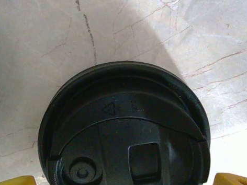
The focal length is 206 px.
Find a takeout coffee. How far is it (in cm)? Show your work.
Location: (123, 150)
Opposite edges: (37, 143), (209, 143)
Span in the image = 209 - 37 = 172 px
True span ≈ 8.1 cm
Distance from the camera = focal length × true span / span in the image = 206 × 8.1 / 172 = 9.7 cm
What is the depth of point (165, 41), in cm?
9.6
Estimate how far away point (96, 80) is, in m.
0.09
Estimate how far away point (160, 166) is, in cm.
9.4
